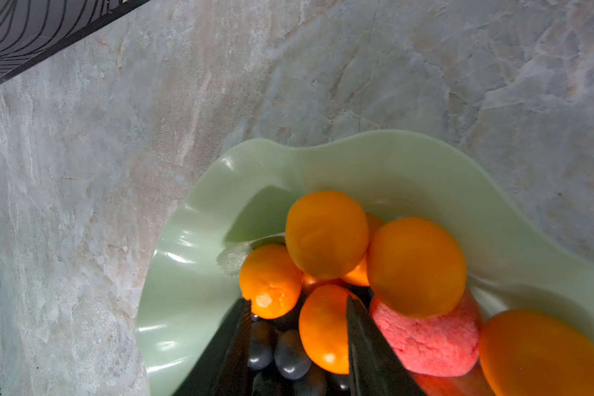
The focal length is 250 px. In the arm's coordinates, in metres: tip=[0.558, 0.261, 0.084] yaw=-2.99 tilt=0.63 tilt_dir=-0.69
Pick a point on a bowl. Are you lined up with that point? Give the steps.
Bowl: at (406, 174)
Spot straight below the gripper: (315, 286)
Gap right in the picture ≈ 0.039 m
Gap up in the picture ≈ 0.048 m
Picture right, in the arm's axes = (cos(yaw), sin(yaw)) = (cos(-2.99), sin(-2.99)) = (-0.989, -0.151)
Picture up, in the arm's axes = (-sin(yaw), cos(yaw)) = (0.151, -0.989)
Move = gap right × picture right + gap up × picture up = 0.039 × (-0.989, -0.151) + 0.048 × (0.151, -0.989) = (-0.031, -0.053) m
New position = tip + move = (0.558, 0.261) + (-0.031, -0.053) = (0.527, 0.208) m
Length of the move = √((-0.031)² + (-0.053)²) = 0.061 m
Lined up (within 0.02 m)? 0.061 ≥ 0.02, so no
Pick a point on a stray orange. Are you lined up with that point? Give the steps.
Stray orange: at (416, 258)
Spot straight below the gripper: (315, 286)
Gap right in the picture ≈ 0.042 m
Gap up in the picture ≈ 0.023 m
Picture right, in the arm's axes = (cos(yaw), sin(yaw)) = (cos(-2.99), sin(-2.99)) = (-0.989, -0.151)
Picture up, in the arm's axes = (-sin(yaw), cos(yaw)) = (0.151, -0.989)
Move = gap right × picture right + gap up × picture up = 0.042 × (-0.989, -0.151) + 0.023 × (0.151, -0.989) = (-0.038, -0.029) m
New position = tip + move = (0.558, 0.261) + (-0.038, -0.029) = (0.520, 0.232) m
Length of the move = √((-0.038)² + (-0.029)²) = 0.048 m
Lined up (within 0.02 m)? 0.048 ≥ 0.02, so no
